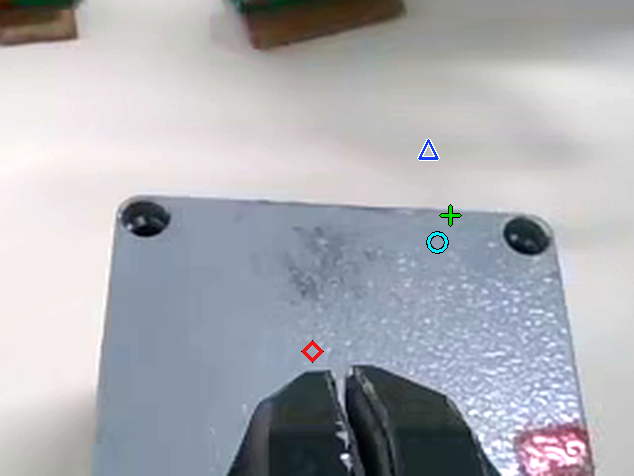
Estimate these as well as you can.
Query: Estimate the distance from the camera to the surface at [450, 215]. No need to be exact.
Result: About 6 inches.
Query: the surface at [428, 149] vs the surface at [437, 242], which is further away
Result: The surface at [428, 149], I'd say.
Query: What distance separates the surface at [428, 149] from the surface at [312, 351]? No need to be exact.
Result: Close to 4 inches.
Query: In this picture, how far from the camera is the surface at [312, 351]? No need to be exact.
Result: Close to 6 inches.
